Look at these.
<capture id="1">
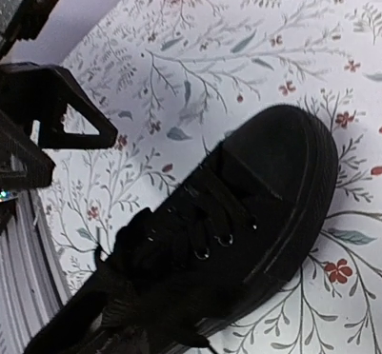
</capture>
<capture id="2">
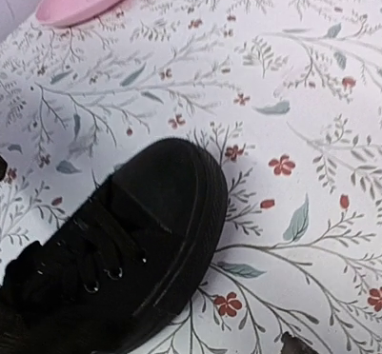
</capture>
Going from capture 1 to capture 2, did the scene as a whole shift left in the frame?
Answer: yes
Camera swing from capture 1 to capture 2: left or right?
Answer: right
